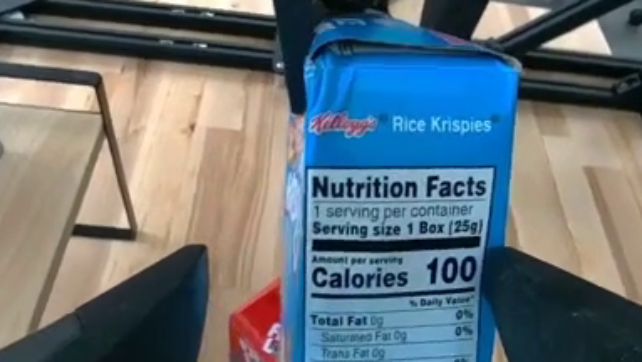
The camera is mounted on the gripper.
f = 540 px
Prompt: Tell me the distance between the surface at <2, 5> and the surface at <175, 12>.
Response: around 183mm

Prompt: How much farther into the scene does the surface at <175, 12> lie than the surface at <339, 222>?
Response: around 502mm

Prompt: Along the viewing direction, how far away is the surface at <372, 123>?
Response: around 99mm

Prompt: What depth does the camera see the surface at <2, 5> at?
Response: around 572mm

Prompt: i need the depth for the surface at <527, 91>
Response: around 616mm

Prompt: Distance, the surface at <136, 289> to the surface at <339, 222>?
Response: around 39mm

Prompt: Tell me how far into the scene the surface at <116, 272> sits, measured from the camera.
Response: around 432mm

